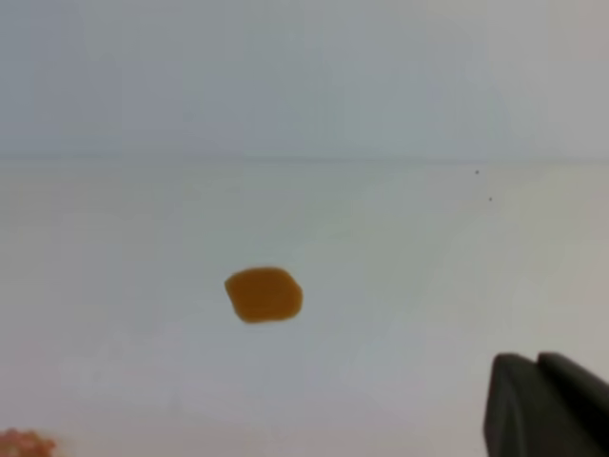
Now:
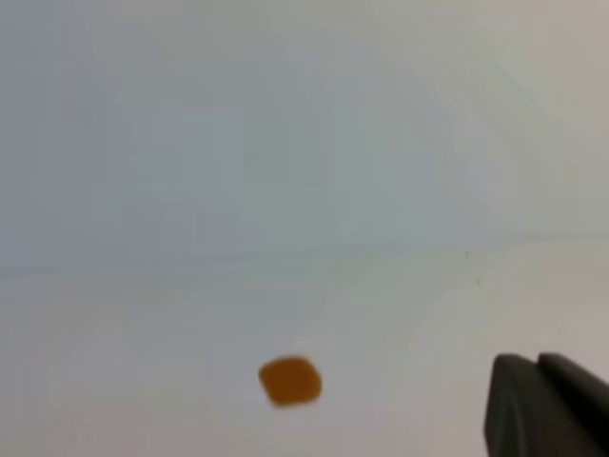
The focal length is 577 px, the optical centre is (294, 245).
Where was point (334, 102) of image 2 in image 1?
out of view
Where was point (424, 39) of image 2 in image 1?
out of view
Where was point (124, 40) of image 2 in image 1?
out of view
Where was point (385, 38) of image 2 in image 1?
out of view
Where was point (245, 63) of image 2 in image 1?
out of view
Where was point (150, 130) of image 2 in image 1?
out of view
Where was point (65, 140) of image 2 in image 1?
out of view
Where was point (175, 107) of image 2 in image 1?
out of view
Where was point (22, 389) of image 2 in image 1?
out of view
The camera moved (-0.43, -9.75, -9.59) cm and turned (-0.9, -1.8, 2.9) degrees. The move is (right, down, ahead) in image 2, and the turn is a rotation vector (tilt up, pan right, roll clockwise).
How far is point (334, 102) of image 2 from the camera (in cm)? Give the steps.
Match in image 1: out of view, so can't triangulate
Estimated depth ≈ 67.7 cm
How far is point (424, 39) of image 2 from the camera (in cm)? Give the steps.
Match in image 1: out of view, so can't triangulate
Estimated depth ≈ 65.8 cm
